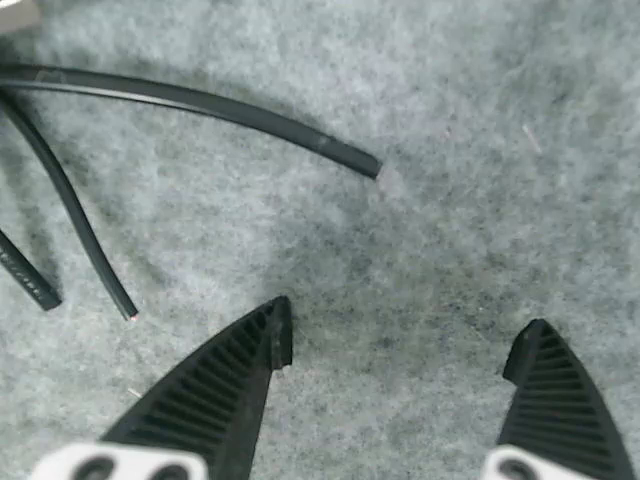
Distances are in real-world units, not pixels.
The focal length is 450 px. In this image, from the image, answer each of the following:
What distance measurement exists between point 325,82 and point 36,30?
6.9 centimetres

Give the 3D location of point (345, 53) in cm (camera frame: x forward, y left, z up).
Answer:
(10.8, -0.4, 4.5)

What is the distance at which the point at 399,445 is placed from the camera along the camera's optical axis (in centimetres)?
13.1

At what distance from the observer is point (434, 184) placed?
11.5 centimetres

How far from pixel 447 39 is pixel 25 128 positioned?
0.103 meters

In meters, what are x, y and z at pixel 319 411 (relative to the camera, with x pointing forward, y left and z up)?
(0.128, 0.003, -0.049)

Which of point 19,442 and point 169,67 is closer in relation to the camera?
point 169,67

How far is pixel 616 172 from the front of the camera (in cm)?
11.6

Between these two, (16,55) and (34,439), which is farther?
(34,439)

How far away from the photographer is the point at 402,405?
12.9 centimetres

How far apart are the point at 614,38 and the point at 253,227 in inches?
3.95

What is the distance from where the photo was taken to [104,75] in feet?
0.339

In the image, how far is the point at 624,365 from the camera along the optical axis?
5.02 inches

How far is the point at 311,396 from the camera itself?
0.127 m

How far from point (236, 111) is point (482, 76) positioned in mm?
60

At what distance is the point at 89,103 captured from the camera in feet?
0.357

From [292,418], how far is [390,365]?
0.032 metres

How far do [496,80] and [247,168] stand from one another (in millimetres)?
65

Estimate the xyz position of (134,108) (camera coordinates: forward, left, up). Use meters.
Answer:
(0.109, 0.047, 0.032)

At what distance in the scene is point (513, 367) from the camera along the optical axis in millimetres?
112
